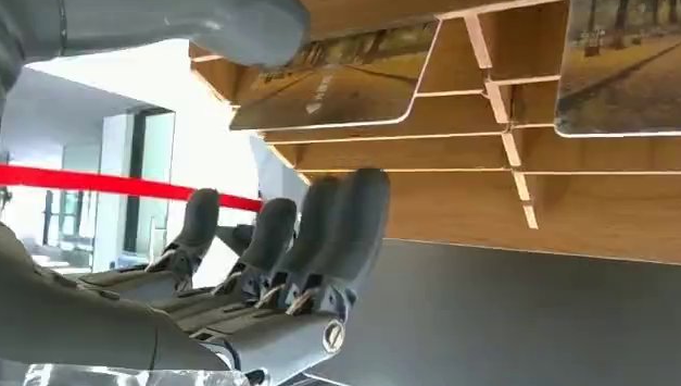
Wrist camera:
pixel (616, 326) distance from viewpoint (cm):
25.9
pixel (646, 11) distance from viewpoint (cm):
11.0
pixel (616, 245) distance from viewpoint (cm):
20.7
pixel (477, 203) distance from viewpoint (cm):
23.7
